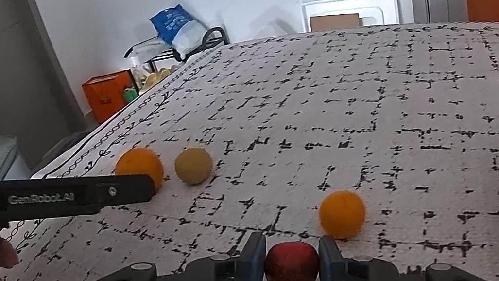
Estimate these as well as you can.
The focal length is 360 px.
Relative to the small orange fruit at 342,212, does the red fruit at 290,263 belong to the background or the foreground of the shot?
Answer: the foreground
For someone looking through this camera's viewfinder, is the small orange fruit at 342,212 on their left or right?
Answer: right
